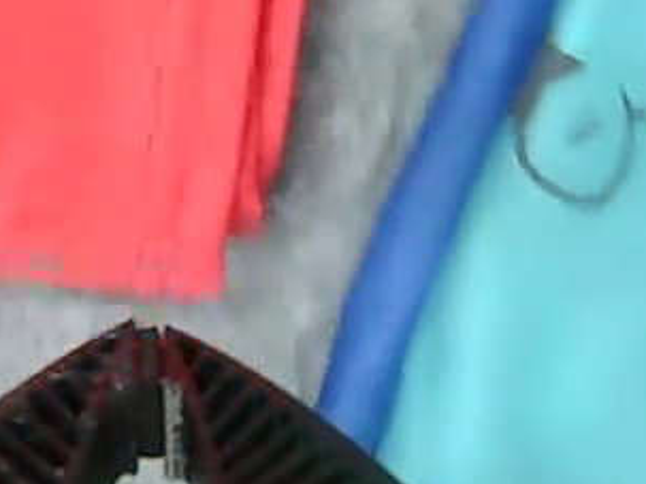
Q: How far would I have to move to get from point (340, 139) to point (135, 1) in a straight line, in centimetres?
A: ~5.6 cm.
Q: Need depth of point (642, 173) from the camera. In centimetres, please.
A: ~19.0 cm.
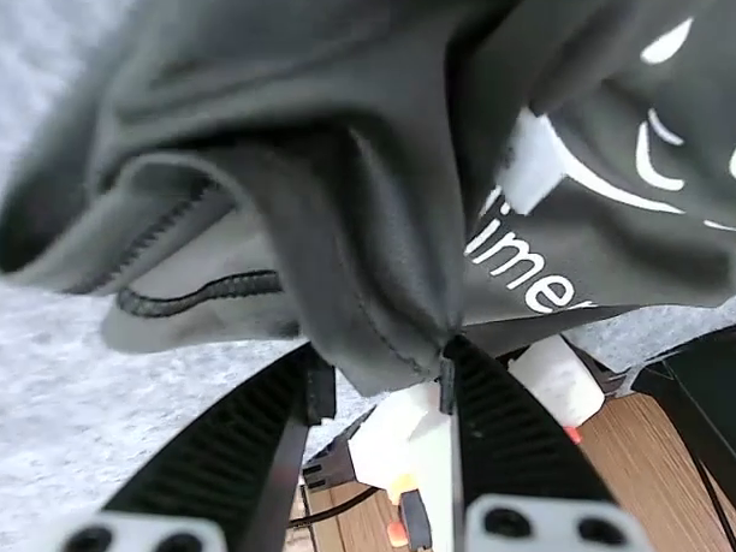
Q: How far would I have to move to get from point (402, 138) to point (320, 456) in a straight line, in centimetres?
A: ~15.9 cm.
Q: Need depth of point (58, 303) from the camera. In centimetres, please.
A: ~13.7 cm.
